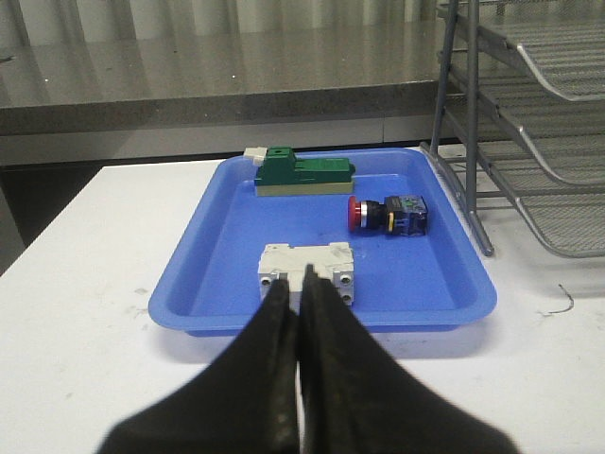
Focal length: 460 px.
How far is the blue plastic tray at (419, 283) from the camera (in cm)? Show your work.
Actual size ≈ 26.0 cm
Edge pixels: (179, 244), (468, 238)
Size in the image = √((468 - 179)² + (244 - 238)²) = 289 px
Distance = focal length · actual size / size in the image = 460 · 26.0 / 289 = 41.4 cm
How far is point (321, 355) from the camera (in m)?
0.082
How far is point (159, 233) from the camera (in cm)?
51.2
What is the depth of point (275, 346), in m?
0.085
